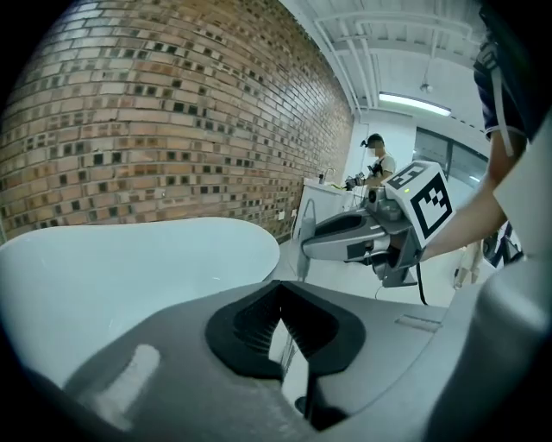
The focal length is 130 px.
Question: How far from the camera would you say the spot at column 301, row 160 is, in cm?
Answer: 130.2 cm

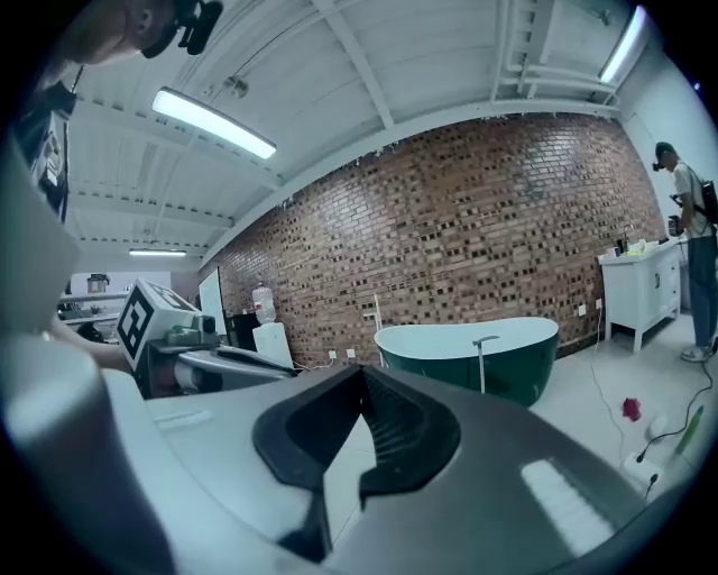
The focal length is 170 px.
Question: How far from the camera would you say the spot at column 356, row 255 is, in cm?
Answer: 166.3 cm

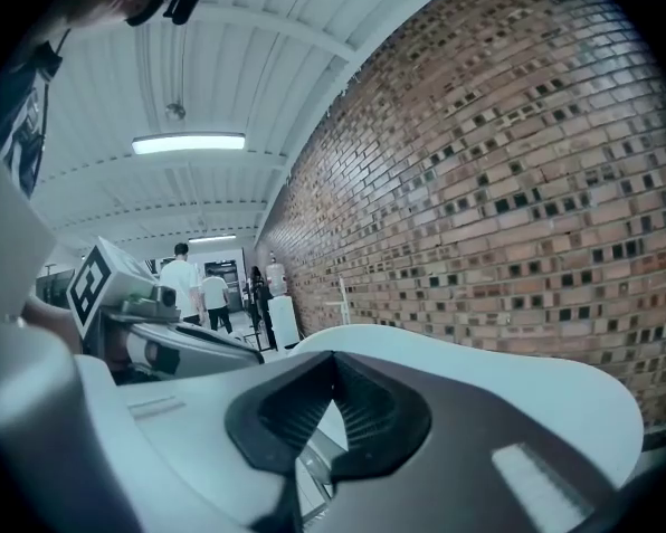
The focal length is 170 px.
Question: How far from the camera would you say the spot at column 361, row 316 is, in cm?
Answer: 119.7 cm

